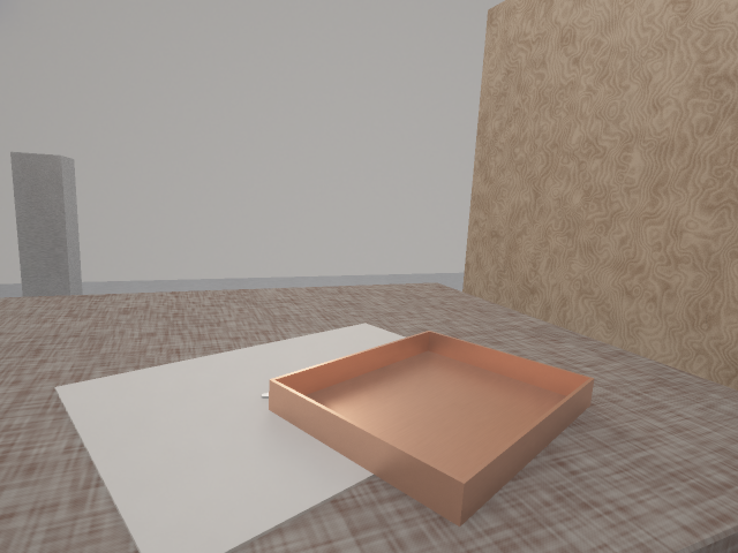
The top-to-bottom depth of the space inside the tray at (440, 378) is 2 centimetres.
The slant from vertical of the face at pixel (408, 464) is 0°.
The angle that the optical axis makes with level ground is 10°.
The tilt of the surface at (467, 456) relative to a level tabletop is 0°.
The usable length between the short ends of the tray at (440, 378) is 21 centimetres.
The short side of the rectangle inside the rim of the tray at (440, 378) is 17 centimetres.
